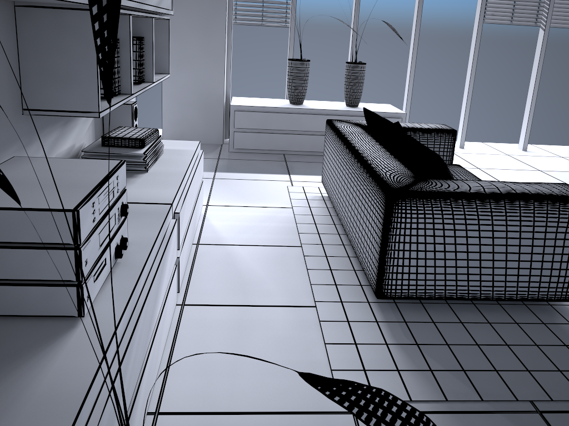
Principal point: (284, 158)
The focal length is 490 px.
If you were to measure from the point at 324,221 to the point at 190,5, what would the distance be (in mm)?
2628

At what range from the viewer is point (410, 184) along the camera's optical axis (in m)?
2.04

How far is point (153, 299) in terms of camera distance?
146cm

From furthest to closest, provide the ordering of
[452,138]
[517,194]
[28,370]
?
[452,138], [517,194], [28,370]

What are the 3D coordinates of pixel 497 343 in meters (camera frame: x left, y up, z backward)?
(-0.83, -0.72, -1.91)

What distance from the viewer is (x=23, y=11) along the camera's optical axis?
5.67 feet

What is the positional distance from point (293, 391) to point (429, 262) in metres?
0.78

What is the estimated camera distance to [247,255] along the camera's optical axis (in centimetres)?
254

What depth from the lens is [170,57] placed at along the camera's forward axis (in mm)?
4685

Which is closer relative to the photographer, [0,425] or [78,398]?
[0,425]

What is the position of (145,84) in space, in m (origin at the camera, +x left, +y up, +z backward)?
(0.79, 0.42, -2.77)

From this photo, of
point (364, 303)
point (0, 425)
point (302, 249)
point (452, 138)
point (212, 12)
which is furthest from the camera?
point (212, 12)

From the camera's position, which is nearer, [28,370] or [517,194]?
[28,370]

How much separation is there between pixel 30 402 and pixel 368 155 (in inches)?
74.1

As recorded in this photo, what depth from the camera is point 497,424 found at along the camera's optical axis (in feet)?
4.95

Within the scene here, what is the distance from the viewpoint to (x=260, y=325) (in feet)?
6.39

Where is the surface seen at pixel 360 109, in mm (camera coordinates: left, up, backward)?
(-731, 474, -4717)

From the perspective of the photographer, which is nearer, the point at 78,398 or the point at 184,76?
the point at 78,398

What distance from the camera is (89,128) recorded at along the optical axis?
2.60 meters

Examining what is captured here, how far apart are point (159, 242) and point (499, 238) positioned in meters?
1.36

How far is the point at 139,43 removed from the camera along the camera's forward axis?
270 cm

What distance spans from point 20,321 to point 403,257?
1.41m

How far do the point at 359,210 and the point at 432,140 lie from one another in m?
1.22
